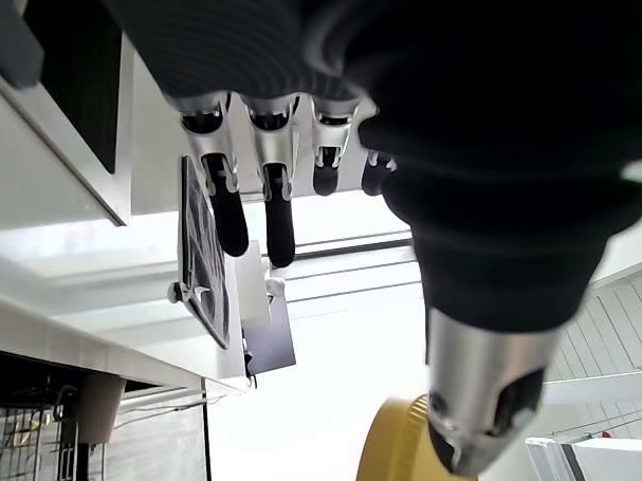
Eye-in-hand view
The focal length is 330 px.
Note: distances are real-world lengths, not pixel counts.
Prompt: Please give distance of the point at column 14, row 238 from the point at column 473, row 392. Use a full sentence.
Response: Taking depth into account, the point at column 14, row 238 and the point at column 473, row 392 are 140 millimetres apart.

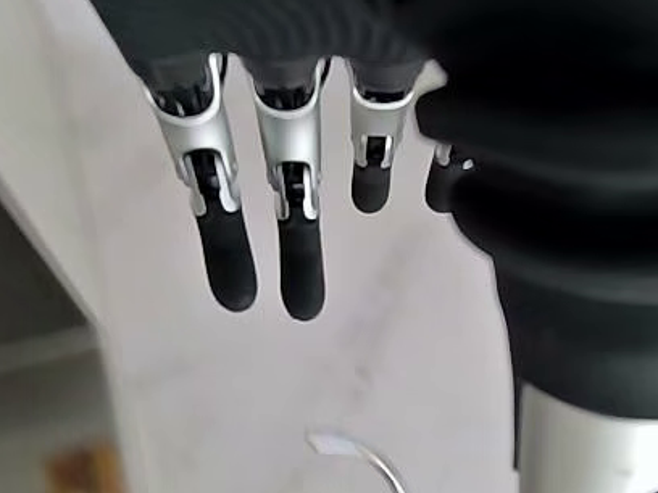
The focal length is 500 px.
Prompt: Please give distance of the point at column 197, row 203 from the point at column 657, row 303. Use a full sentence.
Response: Taking depth into account, the point at column 197, row 203 and the point at column 657, row 303 are 119 millimetres apart.

